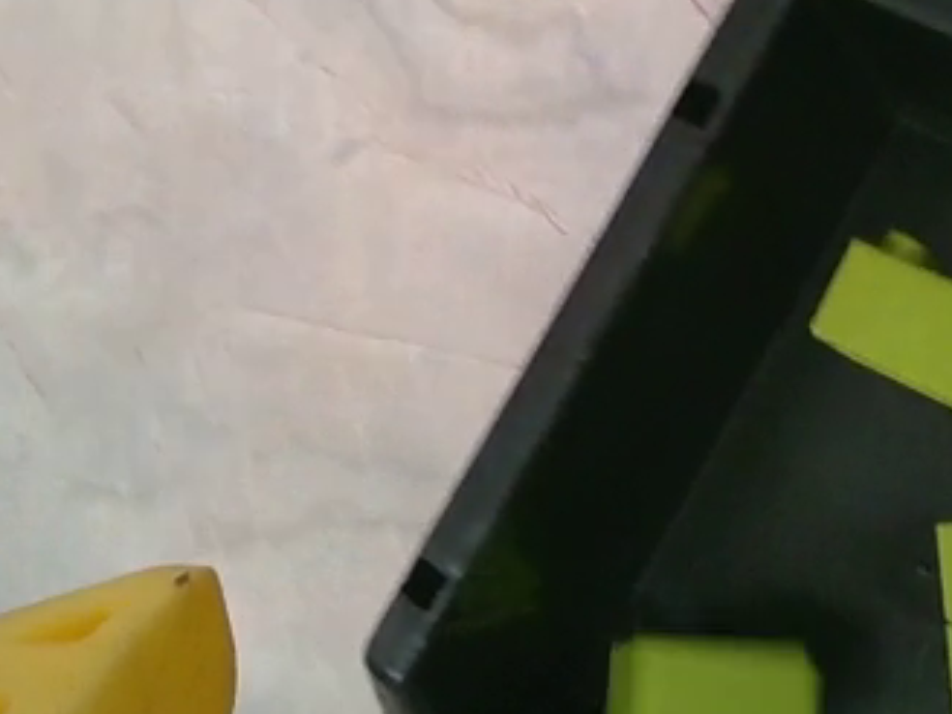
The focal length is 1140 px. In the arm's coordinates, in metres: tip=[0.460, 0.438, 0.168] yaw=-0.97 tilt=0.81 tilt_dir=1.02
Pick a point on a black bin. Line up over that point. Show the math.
Black bin: pixel (625, 280)
Going straight down, the gripper lands at: (900, 549)
Error right in the image ≈ -0.026 m
Error up in the image ≈ 0.043 m
Image right, in the arm's axes = (cos(yaw), sin(yaw)) = (cos(-0.97), sin(-0.97)) = (0.565, -0.825)
Image up, in the arm's axes = (-sin(yaw), cos(yaw)) = (0.825, 0.565)
Move = error right × image right + error up × image up = -0.026 × (0.565, -0.825) + 0.043 × (0.825, 0.565) = (0.021, 0.046) m
Goal = tip + move = (0.460, 0.438) + (0.021, 0.046) = (0.481, 0.484) m
Distance to move = √(0.021² + 0.046²) = 0.051 m
Lined up before moving (within 0.02 m)? 0.051 ≥ 0.02, so no
